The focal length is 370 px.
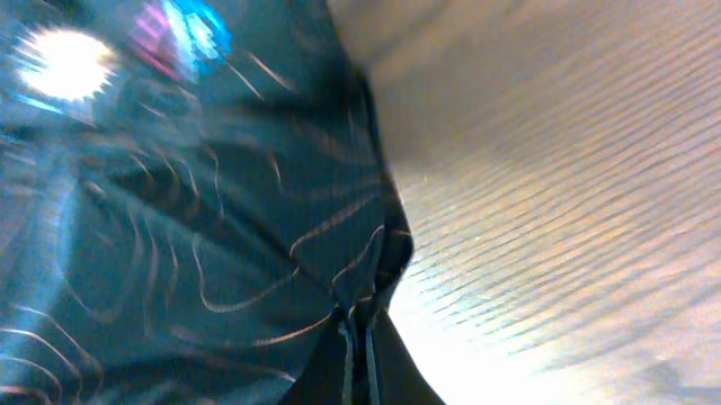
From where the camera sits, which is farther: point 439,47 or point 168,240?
point 168,240

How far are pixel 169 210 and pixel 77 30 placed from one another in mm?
97

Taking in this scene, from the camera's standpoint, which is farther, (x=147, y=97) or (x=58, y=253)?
(x=58, y=253)

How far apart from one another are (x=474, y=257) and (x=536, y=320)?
45mm

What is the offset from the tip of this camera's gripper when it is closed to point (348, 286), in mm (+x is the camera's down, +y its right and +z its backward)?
(9, -4, -92)

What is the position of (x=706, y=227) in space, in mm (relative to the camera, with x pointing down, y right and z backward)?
(13, 167, -173)

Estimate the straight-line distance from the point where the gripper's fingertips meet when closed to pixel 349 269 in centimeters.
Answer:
9.1

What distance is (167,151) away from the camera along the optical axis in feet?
0.609

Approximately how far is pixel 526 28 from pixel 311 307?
0.172 metres

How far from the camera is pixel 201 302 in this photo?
0.653 ft

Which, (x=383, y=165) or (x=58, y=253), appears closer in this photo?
(x=383, y=165)

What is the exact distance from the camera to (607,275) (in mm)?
177

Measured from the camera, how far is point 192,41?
17.2 centimetres

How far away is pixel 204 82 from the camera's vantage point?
17.6 cm

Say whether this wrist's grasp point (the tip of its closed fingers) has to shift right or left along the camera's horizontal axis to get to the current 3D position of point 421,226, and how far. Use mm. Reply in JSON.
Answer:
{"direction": "right", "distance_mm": 32}

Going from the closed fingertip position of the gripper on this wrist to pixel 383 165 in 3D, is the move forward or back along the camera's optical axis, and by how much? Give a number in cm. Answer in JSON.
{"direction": "forward", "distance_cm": 8.2}

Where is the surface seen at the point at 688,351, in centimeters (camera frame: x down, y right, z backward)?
(7.5, 16.3, -17.9)

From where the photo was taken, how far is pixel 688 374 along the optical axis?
0.180 m

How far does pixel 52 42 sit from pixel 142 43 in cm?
4.7

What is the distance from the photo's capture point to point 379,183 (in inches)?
7.01

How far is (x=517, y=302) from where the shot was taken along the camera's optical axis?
7.10 inches

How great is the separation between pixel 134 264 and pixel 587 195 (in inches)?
9.34

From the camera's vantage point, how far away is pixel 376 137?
0.578 feet

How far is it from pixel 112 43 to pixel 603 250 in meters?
0.259

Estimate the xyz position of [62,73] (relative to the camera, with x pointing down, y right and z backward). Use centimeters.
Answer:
(-6.4, -14.8, -18.2)
